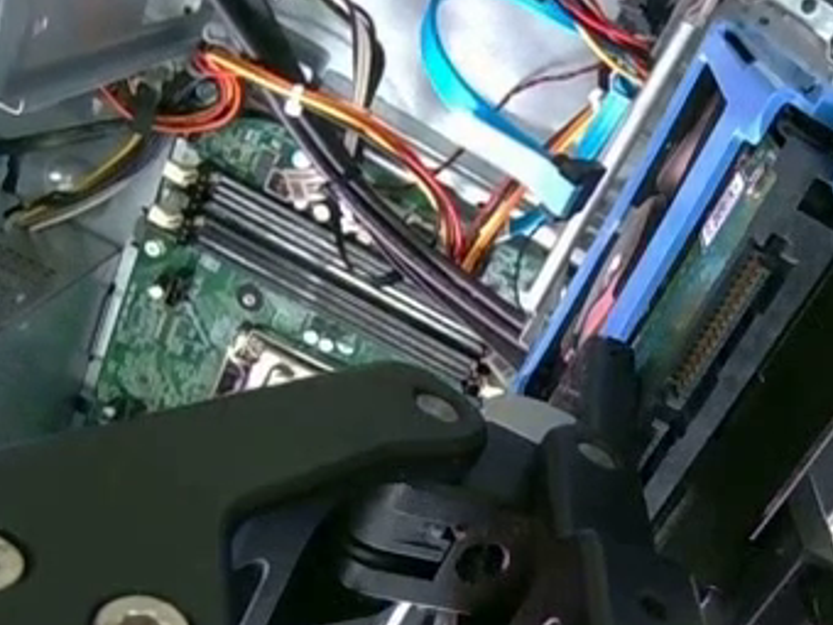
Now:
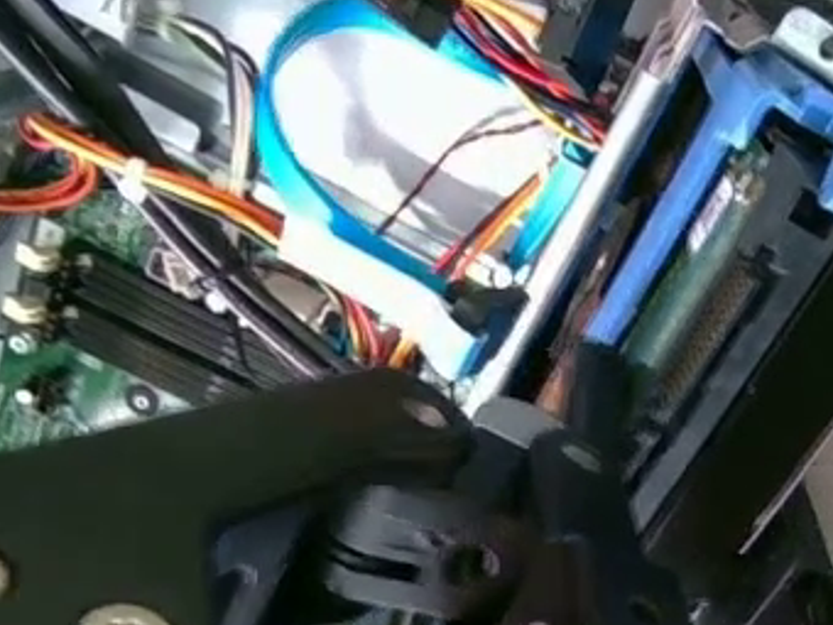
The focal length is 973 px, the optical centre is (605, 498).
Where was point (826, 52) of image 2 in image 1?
[805, 8]
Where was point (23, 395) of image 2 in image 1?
[154, 291]
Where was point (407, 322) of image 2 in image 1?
[528, 177]
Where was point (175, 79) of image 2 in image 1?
[293, 32]
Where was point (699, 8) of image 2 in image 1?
out of view
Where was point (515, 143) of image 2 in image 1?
[565, 91]
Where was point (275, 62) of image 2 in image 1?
out of view
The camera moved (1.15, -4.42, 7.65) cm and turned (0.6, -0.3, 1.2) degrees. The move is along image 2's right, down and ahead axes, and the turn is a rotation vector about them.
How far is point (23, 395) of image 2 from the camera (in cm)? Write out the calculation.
Match in image 1: (154, 291)
Lens distortion: small
With the camera's turn undone = (154, 291) rotated by (-0.6, 0.3, -1.2) degrees = (157, 311)
Parallax in x = 157 - 23 = 134 px
Pixels from centre = 157 - 605 = -448 px
Depth = (focal length * move right - pixels from centre * move ahead) / parallax = (973 * 1.15 - (-448) * 7.65) / 134 = (1118.95 - (-3427.2)) / 134 = 4546.15 / 134 = 33.9 cm
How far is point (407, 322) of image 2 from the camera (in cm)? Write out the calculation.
Match in image 1: (528, 177)
Lens distortion: small
With the camera's turn undone = (528, 177) rotated by (-0.6, 0.3, -1.2) degrees = (527, 190)
Parallax in y = 190 - 322 = -132 px
Pixels from centre = 190 - 498 = -308 px
Depth = (focal length * move down - pixels from centre * move ahead) / parallax = (973 * (-4.42) - (-308) * 7.65) / (-132) = (-4300.66 - (-2356.2)) / (-132) = -1944.46 / (-132) = 14.7 cm
